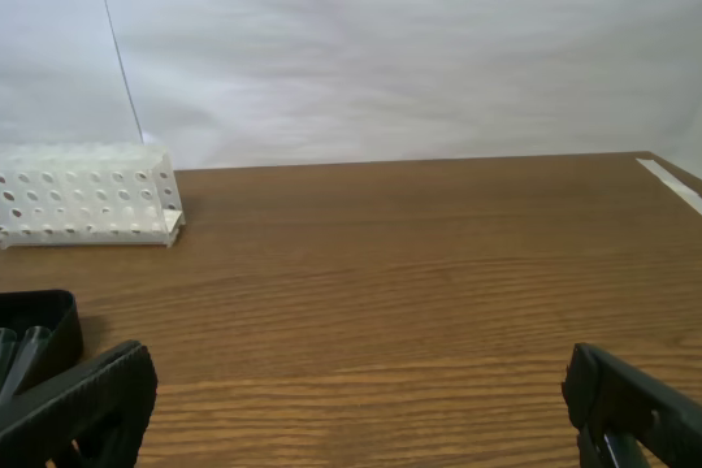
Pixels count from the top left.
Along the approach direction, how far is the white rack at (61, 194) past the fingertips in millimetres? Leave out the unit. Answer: 281
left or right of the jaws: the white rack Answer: left
